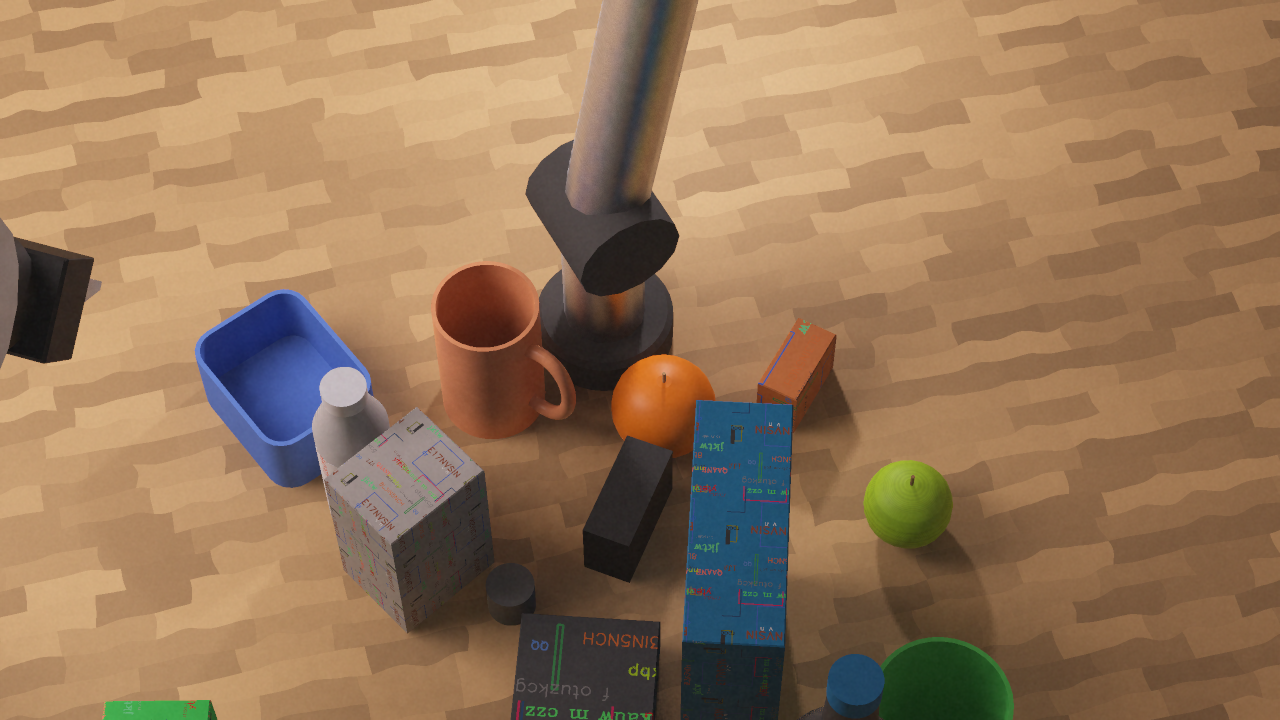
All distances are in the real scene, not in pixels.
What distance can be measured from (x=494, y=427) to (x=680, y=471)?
133mm

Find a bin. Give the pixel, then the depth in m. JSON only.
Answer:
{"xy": [273, 380], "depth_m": 1.812}

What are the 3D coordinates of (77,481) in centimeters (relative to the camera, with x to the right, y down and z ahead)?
(-39.0, 8.4, 177.2)

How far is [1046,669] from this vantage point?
1.693m

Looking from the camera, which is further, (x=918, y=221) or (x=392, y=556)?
(x=918, y=221)

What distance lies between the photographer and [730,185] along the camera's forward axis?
1905 millimetres

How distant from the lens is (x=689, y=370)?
1.746 meters

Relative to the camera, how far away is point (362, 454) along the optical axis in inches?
64.45

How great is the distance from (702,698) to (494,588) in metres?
0.220

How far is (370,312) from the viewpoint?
6.056 feet

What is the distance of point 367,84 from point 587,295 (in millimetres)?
321

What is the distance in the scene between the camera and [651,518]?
1728mm

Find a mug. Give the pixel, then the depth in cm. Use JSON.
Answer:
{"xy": [501, 373], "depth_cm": 171.8}

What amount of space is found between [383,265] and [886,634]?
46.1 cm

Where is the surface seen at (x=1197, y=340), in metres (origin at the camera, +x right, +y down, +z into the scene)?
(0.399, -0.014, 1.830)

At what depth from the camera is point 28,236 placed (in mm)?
1883

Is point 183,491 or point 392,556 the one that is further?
point 183,491

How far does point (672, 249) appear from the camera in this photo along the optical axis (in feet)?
5.600

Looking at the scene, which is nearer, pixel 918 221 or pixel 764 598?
pixel 764 598
